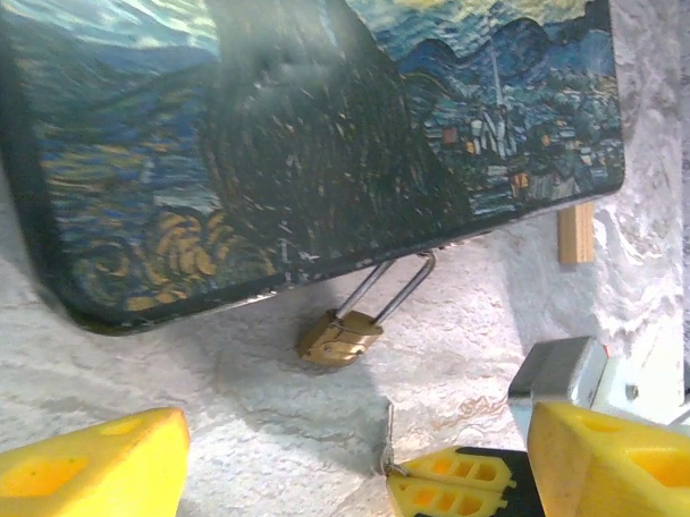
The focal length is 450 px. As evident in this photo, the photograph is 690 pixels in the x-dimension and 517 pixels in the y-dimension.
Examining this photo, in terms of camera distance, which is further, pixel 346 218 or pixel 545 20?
pixel 545 20

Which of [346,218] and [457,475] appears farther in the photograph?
[457,475]

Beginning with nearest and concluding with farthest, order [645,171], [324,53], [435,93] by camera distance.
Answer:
[324,53]
[435,93]
[645,171]

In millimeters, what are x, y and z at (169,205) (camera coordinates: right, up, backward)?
(-33, 10, -82)

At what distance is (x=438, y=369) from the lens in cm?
25.4

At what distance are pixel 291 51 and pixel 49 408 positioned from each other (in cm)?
13.3

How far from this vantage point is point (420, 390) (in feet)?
0.811

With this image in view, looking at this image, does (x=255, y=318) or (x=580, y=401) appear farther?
(x=255, y=318)

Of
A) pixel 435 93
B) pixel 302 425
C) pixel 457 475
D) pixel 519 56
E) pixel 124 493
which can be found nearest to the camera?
pixel 124 493

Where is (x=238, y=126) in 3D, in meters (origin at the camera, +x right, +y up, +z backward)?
(-0.022, 0.027, -0.092)

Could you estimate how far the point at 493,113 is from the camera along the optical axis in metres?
0.144

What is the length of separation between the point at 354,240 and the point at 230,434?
0.116 metres

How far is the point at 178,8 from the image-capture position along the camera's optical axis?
0.084 metres

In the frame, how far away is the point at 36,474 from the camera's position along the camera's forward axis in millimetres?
72

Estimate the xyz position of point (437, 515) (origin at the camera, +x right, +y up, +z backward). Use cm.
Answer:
(3.3, -9.1, -15.7)

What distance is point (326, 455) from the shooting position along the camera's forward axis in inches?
8.26

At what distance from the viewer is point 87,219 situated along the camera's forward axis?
0.074 meters

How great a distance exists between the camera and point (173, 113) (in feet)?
0.274

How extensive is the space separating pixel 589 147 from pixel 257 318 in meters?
0.155

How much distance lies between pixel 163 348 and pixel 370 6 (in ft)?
0.437

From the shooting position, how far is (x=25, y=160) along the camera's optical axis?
69 mm

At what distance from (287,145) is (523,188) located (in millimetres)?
92

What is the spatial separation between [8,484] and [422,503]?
140mm
